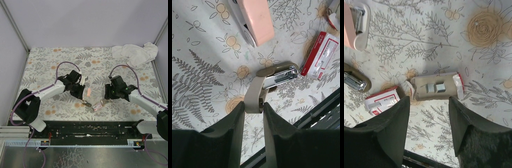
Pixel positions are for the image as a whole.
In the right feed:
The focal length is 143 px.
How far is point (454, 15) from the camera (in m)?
0.177
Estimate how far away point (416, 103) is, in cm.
23.3
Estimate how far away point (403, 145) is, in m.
0.113
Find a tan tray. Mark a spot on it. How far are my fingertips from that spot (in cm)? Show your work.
Where the fingertips would meet: pixel (428, 100), depth ≈ 14.9 cm
Tan tray: pixel (421, 88), depth ≈ 22.0 cm
Ahead = object depth - fingertip depth = 22.0 - 14.9 = 7.1 cm
Right of the fingertips ≈ -1.2 cm
Down from the fingertips ≈ -0.9 cm
Straight-line distance = √(ahead² + right² + down²) = √(7.1² + (-1.2)² + (-0.9)²) = 7.3 cm
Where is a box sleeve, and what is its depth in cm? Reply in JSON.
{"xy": [382, 101], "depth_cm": 22.7}
